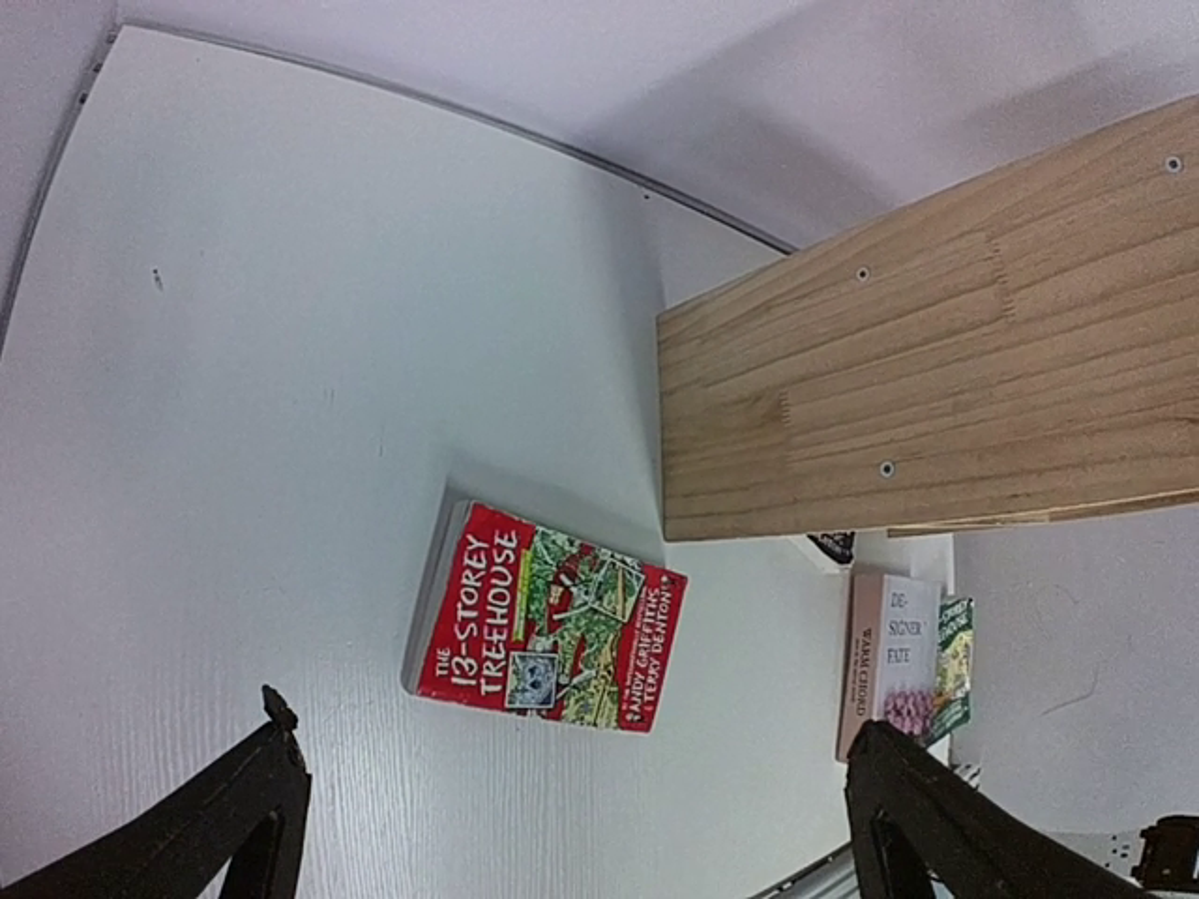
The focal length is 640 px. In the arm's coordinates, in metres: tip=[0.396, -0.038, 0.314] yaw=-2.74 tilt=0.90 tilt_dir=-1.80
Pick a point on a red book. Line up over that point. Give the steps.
Red book: pixel (538, 622)
Going straight down, the gripper lands at: (270, 628)
Offset right in the image ≈ 0.175 m
Offset up in the image ≈ 0.010 m
Image right, in the arm's axes = (cos(yaw), sin(yaw)) = (cos(-2.74), sin(-2.74)) = (-0.920, -0.391)
Image up, in the arm's axes = (-sin(yaw), cos(yaw)) = (0.391, -0.920)
Move = offset right · image right + offset up · image up = 0.175 · (-0.920, -0.391) + 0.010 · (0.391, -0.920) = (-0.157, -0.078) m
New position = tip + move = (0.396, -0.038) + (-0.157, -0.078) = (0.239, -0.116) m
Distance to move = √((-0.157)² + (-0.078)²) = 0.175 m
Already lined up (within 0.02 m)? 0.175 ≥ 0.02, so no
